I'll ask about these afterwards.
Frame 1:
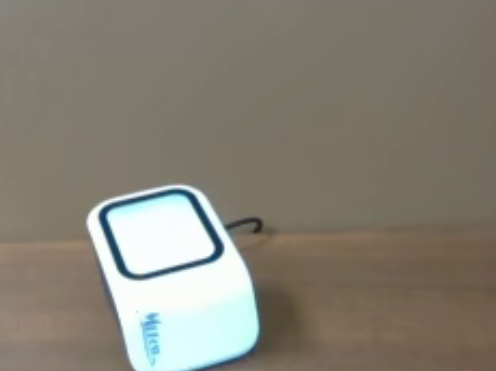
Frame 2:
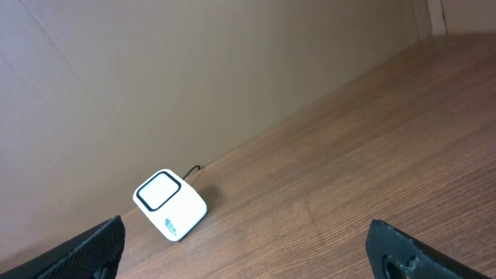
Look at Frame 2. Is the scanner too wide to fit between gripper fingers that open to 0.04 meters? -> Yes.
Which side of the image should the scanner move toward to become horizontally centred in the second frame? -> Right.
